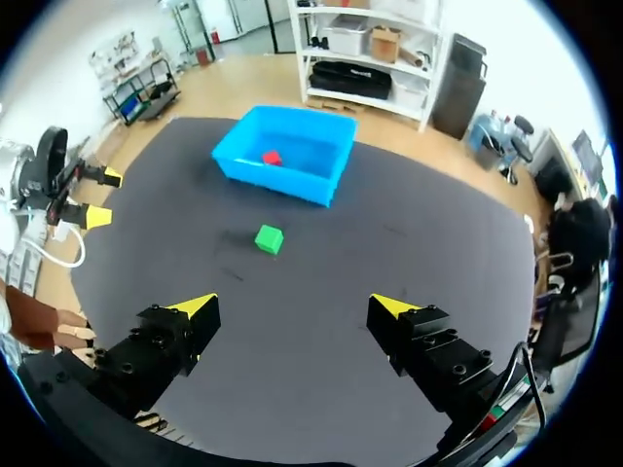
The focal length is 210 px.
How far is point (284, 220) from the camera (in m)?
0.342
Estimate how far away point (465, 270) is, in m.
0.267
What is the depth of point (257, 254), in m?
0.318
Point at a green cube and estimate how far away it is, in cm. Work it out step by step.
Position in the image: (270, 238)
Opposite edges: (264, 250), (274, 227)
Apparent size = sqrt((274 - 264)**2 + (250 - 227)**2) = 25 px
Real size ~ 3.7 cm
Depth = focal length * real size / apparent size = 210 * 3.7 / 25 = 31.1 cm
